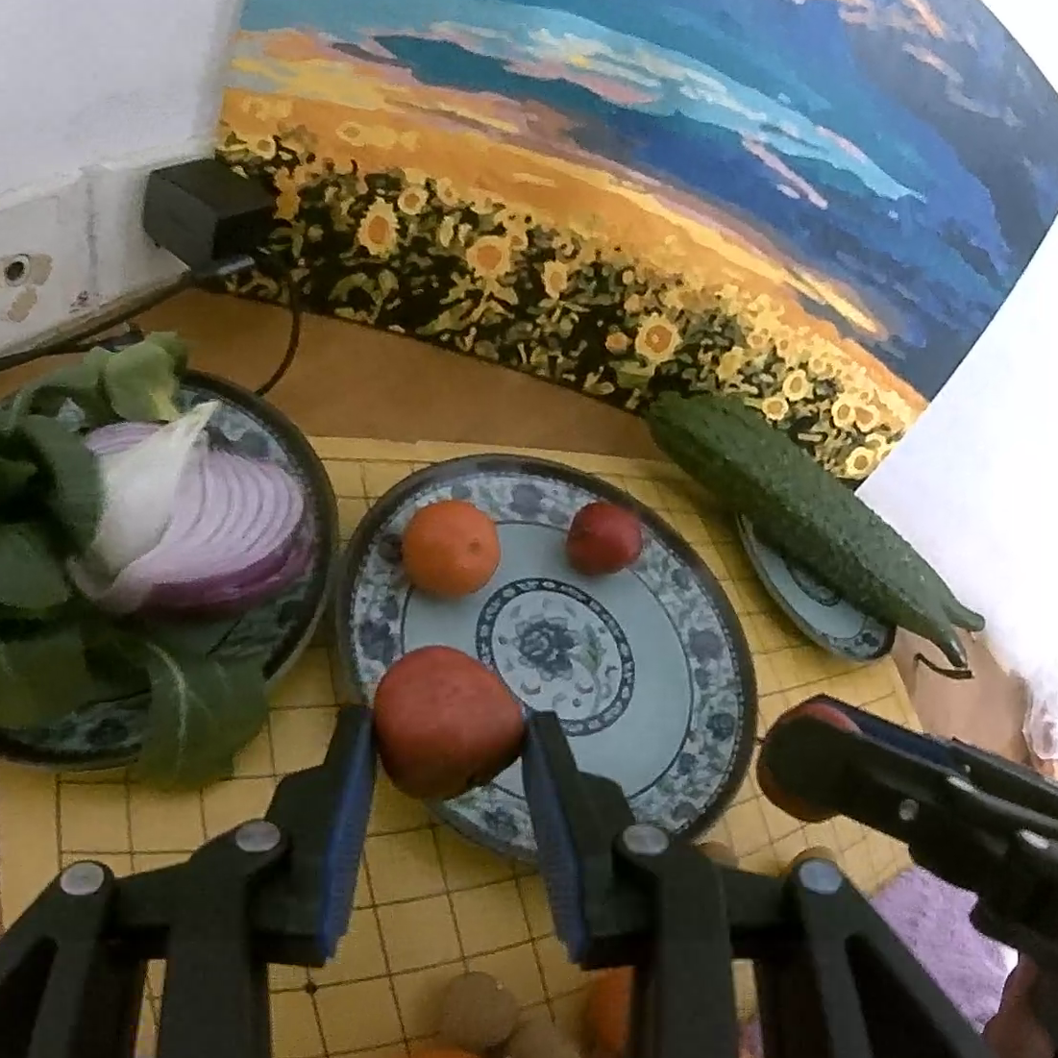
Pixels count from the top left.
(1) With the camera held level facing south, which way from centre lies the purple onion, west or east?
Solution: East.
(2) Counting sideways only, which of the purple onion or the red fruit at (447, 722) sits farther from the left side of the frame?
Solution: The red fruit.
